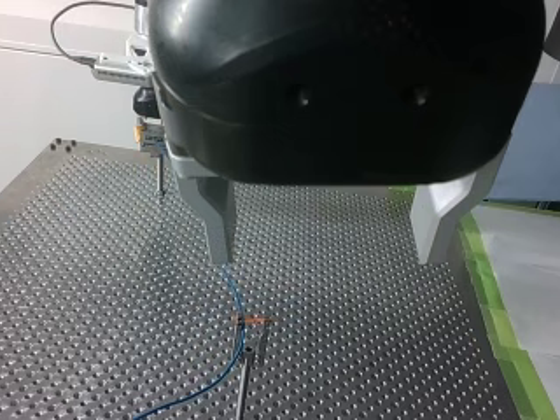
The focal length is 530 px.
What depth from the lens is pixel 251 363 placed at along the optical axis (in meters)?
0.642

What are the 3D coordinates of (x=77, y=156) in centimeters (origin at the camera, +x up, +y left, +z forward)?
(10.4, 39.6, 105.3)

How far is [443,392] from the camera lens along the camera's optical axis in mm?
650

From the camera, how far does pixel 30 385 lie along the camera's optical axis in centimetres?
58.7

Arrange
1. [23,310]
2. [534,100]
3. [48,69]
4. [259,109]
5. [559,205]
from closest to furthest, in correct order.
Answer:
[259,109] → [23,310] → [559,205] → [534,100] → [48,69]

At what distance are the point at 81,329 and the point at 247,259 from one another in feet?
0.882

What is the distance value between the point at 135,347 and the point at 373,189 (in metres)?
0.610

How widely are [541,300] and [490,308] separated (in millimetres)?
108

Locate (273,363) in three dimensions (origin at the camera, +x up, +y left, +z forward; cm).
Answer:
(-19.1, 0.8, 65.8)

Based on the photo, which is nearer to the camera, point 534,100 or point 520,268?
point 520,268

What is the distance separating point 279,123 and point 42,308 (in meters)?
0.690

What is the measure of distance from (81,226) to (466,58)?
84.7 centimetres

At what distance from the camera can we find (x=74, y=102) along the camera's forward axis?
1.545 meters

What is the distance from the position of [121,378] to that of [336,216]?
503 millimetres

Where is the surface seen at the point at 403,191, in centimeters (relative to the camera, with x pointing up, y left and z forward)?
(3.8, -25.6, 110.1)

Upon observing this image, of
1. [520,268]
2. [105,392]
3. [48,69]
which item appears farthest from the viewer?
[48,69]

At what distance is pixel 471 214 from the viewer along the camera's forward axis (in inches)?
41.67

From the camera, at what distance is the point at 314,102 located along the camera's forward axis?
85mm

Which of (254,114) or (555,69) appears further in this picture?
(555,69)

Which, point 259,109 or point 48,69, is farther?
point 48,69

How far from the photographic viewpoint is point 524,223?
1.054 metres

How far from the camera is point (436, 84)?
0.084 metres

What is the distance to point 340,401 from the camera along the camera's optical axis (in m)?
0.618
